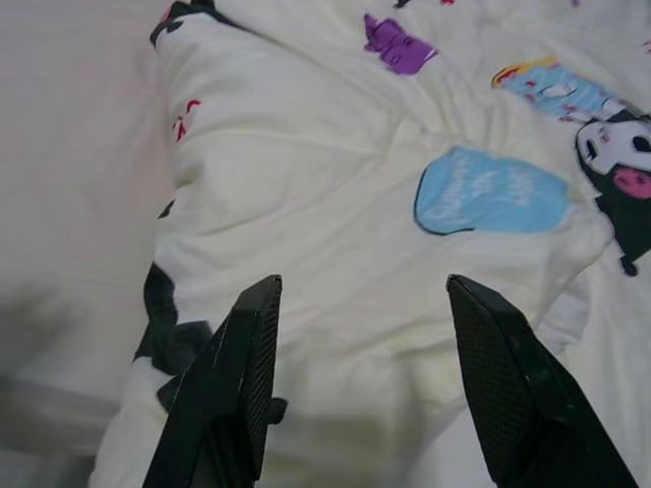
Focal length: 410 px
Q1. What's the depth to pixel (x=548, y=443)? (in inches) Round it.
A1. Its depth is about 3 in.

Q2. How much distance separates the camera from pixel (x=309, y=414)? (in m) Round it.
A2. It's about 0.21 m away.

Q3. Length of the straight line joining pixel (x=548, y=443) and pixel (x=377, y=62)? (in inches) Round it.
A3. Close to 18 in.

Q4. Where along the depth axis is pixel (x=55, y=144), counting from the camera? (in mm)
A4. Pixel (x=55, y=144) sits about 426 mm away.

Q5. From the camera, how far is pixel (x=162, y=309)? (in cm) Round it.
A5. Somewhere near 26 cm.

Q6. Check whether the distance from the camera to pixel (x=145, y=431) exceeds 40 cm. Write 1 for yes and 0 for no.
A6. 0

